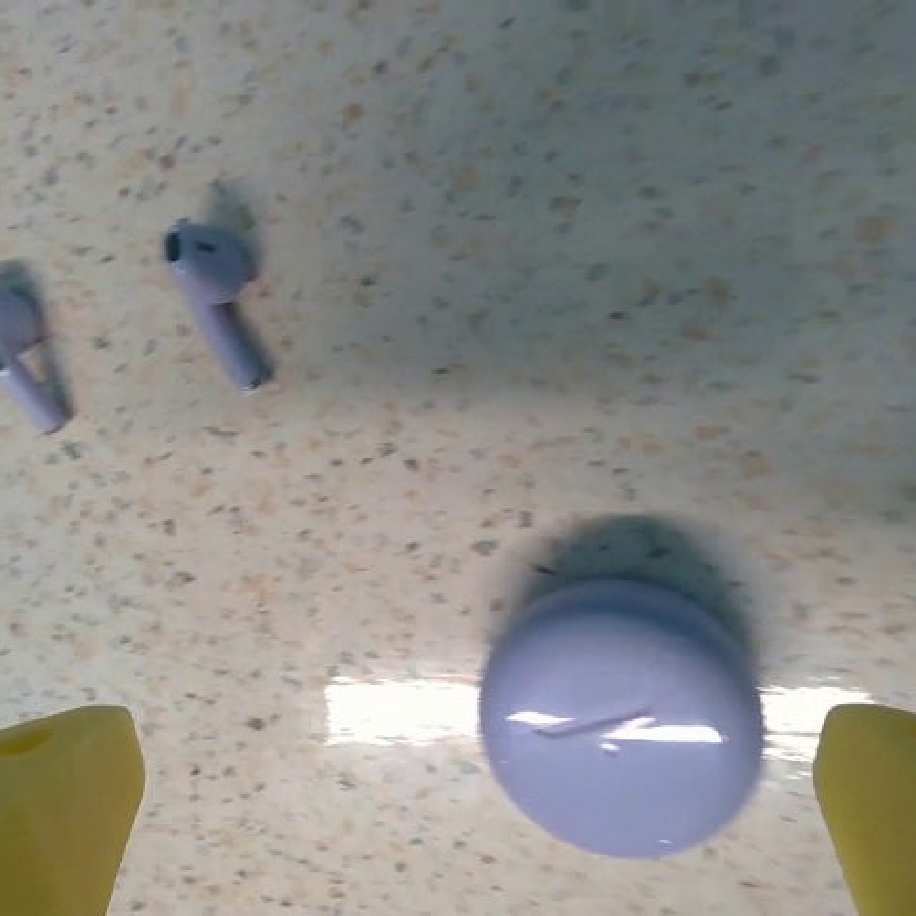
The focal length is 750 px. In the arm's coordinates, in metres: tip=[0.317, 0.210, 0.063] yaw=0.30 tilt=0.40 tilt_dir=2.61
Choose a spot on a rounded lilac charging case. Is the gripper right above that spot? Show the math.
Rounded lilac charging case: at (621, 716)
Spot straight below the gripper: (533, 634)
Offset right in the picture: about 0.015 m
Offset up in the picture: about -0.013 m
Picture right, in the arm's axes = (cos(yaw), sin(yaw)) = (cos(0.30), sin(0.30)) = (0.955, 0.296)
Picture up, in the arm's axes = (-sin(yaw), cos(yaw)) = (-0.296, 0.955)
Move = offset right * picture right + offset up * picture up = 0.015 * (0.955, 0.296) + (-0.013) * (-0.296, 0.955) = (0.018, -0.008) m
New position = tip + move = (0.317, 0.210) + (0.018, -0.008) = (0.335, 0.202) m
Length of the move = sqrt(0.018^2 + (-0.008)^2) = 0.01970 m
Lined up (within 0.02 m)? 0.01970 < 0.02, so yes
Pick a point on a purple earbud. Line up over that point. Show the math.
Purple earbud: at (208, 266)
Spot straight below the gripper: (533, 634)
Offset right in the picture: about -0.061 m
Offset up in the picture: about 0.063 m
Picture right, in the arm's axes = (cos(yaw), sin(yaw)) = (cos(0.30), sin(0.30)) = (0.955, 0.296)
Picture up, in the arm's axes = (-sin(yaw), cos(yaw)) = (-0.296, 0.955)
Move = offset right * picture right + offset up * picture up = -0.061 * (0.955, 0.296) + 0.063 * (-0.296, 0.955) = (-0.077, 0.042) m
New position = tip + move = (0.317, 0.210) + (-0.077, 0.042) = (0.240, 0.252) m
Length of the move = sqrt((-0.077)^2 + 0.042^2) = 0.088 m
Lined up before the move (within 0.02 m)? 0.088 >= 0.02, so no
